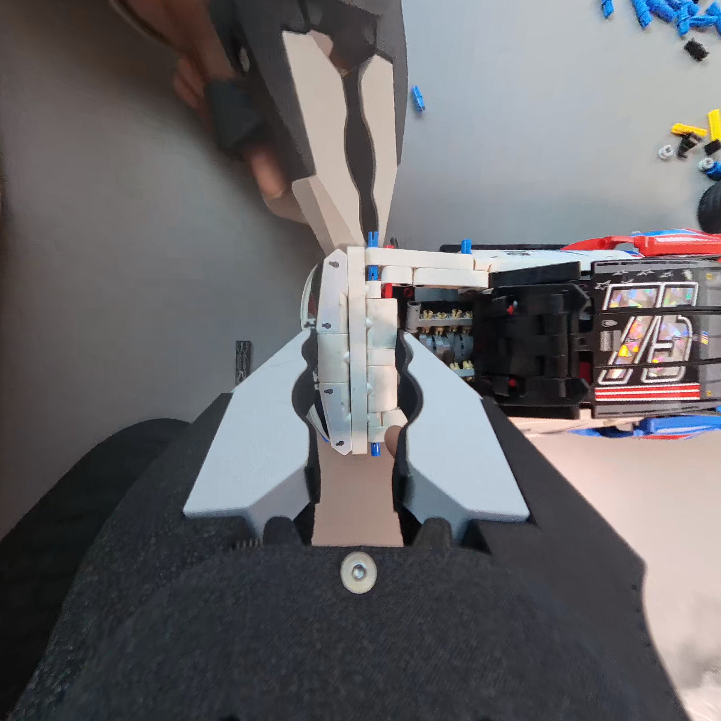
Query: depth of the point at [247, 30]
Use centimeters.
Result: 9.2 cm
Query: The point at [311, 115] is how far from the camera? Use centimeters.
Result: 11.2 cm
Query: Which one is deeper in the image, the point at [478, 179] or the point at [327, 103]?
Result: the point at [478, 179]
Query: Camera-to-point at [103, 513] range? Use centimeters.
Result: 16.5 cm
Query: What depth does the camera see the point at [26, 474] at? Use centimeters.
Result: 17.8 cm
Query: Report the depth value at the point at [192, 404]. Use centimeters.
Result: 18.7 cm
